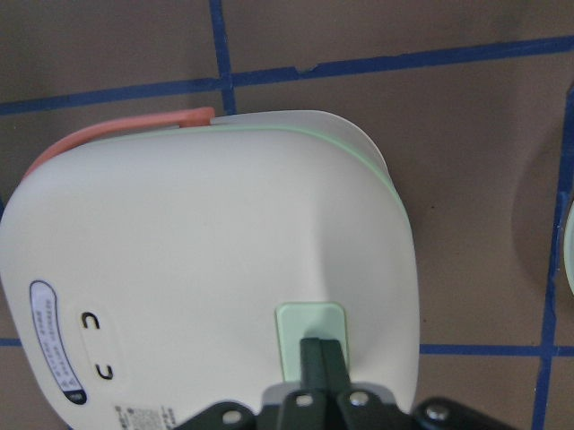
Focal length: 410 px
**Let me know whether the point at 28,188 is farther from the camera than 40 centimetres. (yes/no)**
No

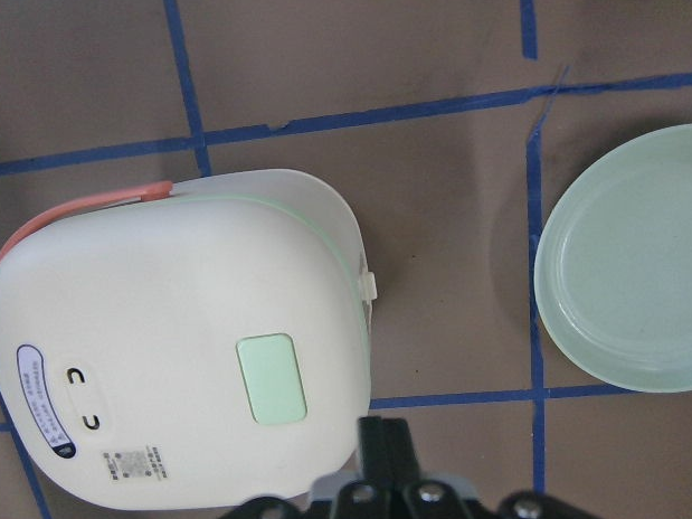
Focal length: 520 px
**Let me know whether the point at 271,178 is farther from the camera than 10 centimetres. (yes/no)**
Yes

